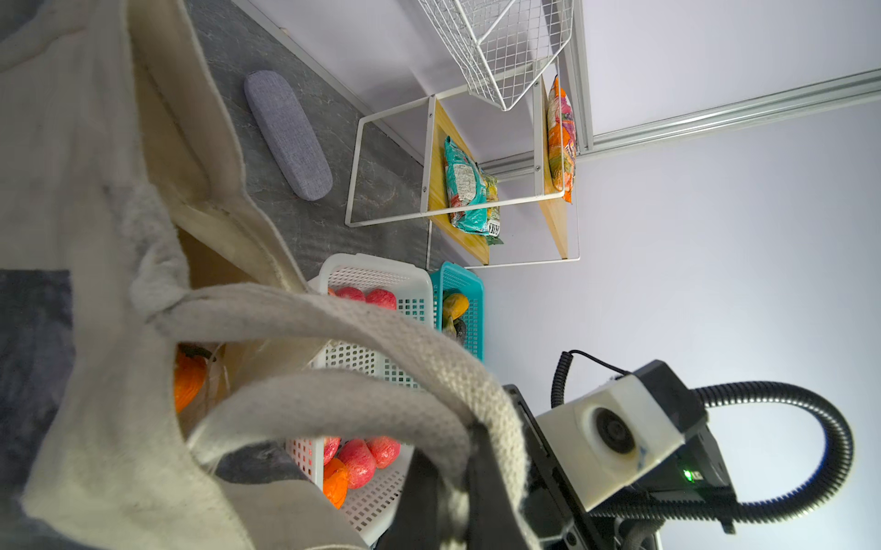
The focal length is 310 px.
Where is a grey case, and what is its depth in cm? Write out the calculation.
Location: (286, 133)
Edges: (267, 144), (310, 124)
Size in the image = √((310 − 267)² + (144 − 124)²) = 47 px
Actual size ≈ 6.3 cm
Depth = focal length × actual size / size in the image = 310 × 6.3 / 47 = 41.6 cm
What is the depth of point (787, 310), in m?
0.58
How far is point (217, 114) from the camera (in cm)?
11.1
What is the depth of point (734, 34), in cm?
46.9
